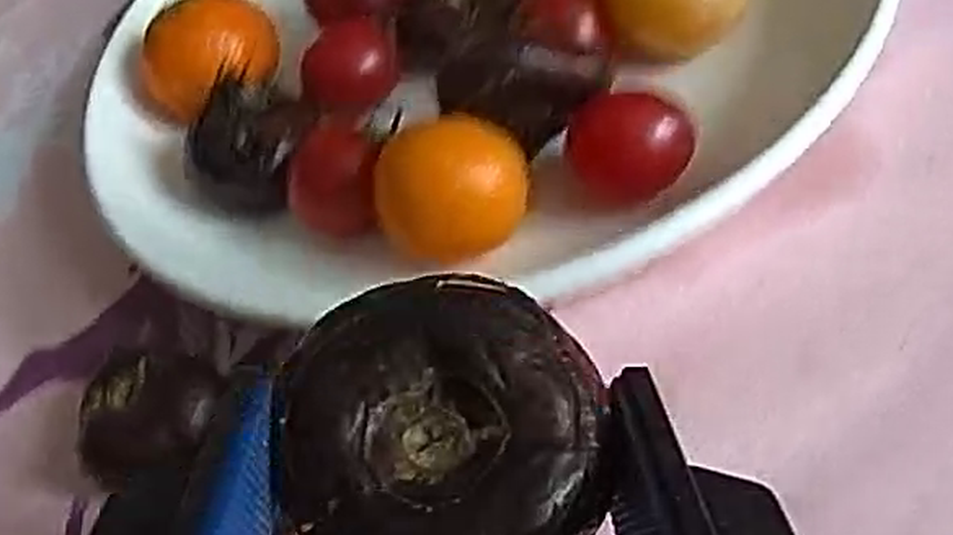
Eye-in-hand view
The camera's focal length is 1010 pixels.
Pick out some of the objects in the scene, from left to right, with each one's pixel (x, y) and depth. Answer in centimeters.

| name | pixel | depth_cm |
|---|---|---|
| red cherry tomato | [330, 175] | 25.7 |
| red cherry tomato | [351, 64] | 29.4 |
| red cherry tomato | [622, 145] | 23.1 |

